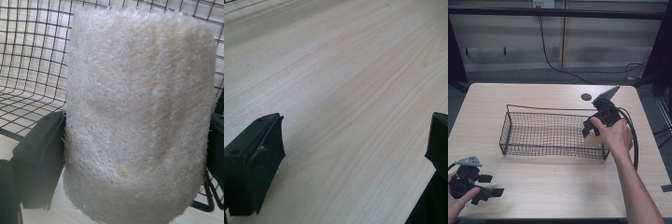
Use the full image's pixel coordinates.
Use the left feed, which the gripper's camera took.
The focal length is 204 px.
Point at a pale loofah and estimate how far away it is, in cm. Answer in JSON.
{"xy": [141, 112], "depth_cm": 6.8}
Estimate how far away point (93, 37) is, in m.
0.067
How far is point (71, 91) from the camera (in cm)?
7.7
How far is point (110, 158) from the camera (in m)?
0.073
